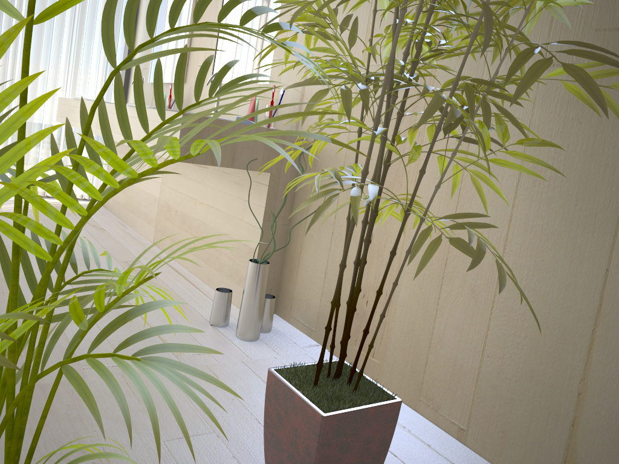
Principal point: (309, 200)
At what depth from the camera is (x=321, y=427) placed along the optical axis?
0.96m

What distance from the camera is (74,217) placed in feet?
11.7

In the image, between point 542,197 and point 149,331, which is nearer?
point 149,331

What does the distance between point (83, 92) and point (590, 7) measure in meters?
3.63

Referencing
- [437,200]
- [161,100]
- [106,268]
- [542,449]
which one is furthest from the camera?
[106,268]

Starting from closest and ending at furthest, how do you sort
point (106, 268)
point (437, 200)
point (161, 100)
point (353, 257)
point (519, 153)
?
point (161, 100) → point (519, 153) → point (437, 200) → point (353, 257) → point (106, 268)

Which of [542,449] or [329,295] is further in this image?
[329,295]

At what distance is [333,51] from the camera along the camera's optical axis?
3.30 ft

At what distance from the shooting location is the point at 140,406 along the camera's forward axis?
1389mm

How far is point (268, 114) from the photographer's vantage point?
224cm

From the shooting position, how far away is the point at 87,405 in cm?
57

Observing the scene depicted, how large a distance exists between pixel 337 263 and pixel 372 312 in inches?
35.3

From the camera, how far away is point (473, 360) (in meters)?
1.47

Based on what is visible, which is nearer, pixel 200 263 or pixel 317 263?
pixel 317 263

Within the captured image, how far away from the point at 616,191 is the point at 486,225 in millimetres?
447

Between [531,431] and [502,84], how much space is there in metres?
0.87

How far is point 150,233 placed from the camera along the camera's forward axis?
3.24 metres

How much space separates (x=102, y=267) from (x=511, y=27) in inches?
84.5

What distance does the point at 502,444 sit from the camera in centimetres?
138

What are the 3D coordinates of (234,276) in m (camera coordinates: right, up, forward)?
(-0.32, -0.33, 2.33)

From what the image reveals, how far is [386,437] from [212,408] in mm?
558

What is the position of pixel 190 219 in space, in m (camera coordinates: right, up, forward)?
(-0.62, -0.10, 2.77)

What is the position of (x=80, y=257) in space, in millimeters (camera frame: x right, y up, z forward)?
(-1140, -284, 2660)
